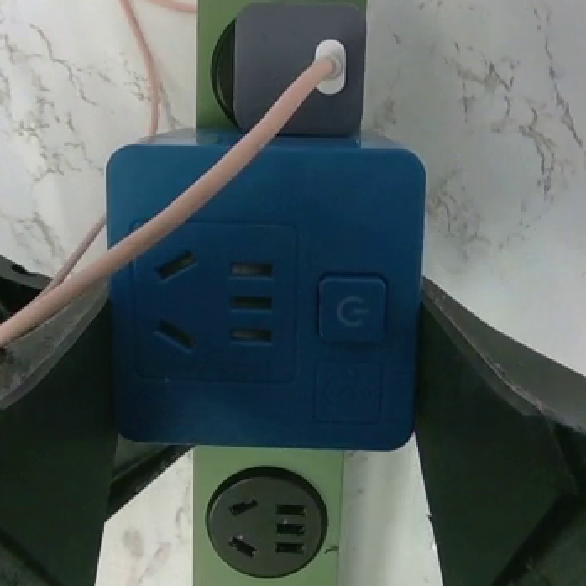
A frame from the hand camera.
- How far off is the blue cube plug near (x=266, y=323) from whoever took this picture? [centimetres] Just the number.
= 12.1
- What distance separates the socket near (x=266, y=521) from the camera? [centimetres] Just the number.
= 18.5
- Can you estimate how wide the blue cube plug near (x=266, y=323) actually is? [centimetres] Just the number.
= 5.7
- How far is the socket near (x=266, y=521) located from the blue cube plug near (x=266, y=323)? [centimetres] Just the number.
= 9.4
